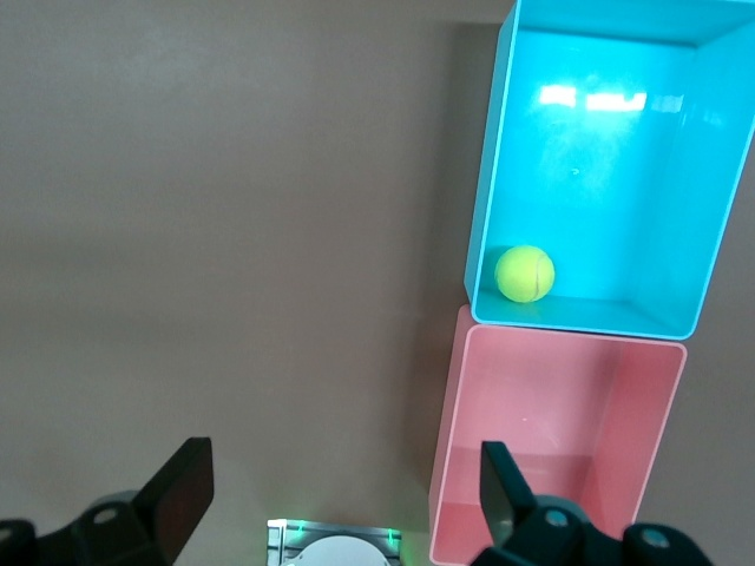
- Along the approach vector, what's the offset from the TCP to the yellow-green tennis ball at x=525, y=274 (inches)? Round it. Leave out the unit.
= 14
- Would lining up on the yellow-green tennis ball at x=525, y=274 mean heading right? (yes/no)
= Yes.
